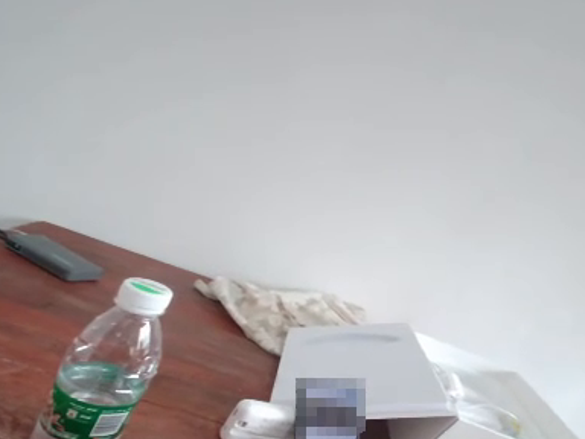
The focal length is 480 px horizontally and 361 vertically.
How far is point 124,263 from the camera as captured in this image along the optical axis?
0.839 metres

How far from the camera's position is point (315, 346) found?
0.657 metres

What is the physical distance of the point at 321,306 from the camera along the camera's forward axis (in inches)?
36.48

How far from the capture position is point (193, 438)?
0.412 m

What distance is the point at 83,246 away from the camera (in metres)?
0.839

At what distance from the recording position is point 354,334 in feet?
2.311
